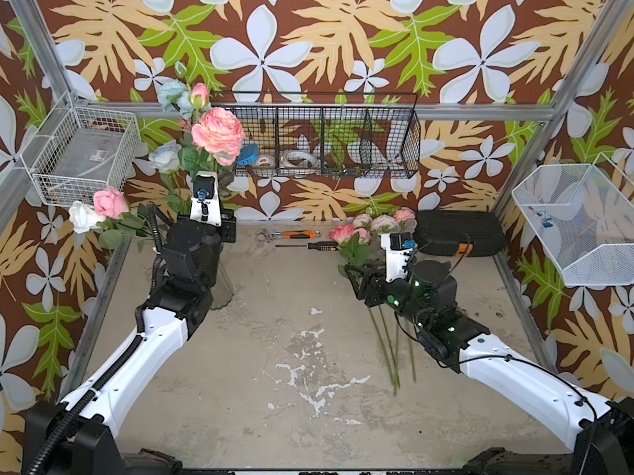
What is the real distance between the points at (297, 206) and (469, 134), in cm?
52.9
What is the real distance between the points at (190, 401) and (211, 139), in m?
0.61
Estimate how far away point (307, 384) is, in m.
0.90
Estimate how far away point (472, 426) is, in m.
0.84
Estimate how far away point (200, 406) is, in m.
0.88
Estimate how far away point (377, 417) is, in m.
0.85
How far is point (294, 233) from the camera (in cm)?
119.6
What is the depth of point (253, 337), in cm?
98.3
